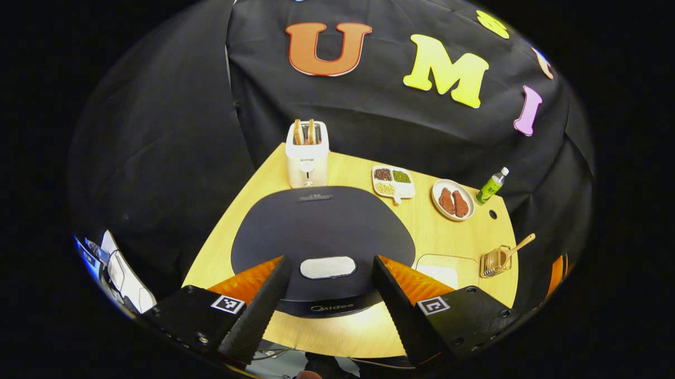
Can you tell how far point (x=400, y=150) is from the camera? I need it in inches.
Its depth is about 27.7 inches.
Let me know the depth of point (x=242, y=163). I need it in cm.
I'd say 85.2 centimetres.
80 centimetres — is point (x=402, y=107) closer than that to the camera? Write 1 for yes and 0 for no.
1
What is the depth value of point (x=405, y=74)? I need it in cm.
47.8 centimetres or so.
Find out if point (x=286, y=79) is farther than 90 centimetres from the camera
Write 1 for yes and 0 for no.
0
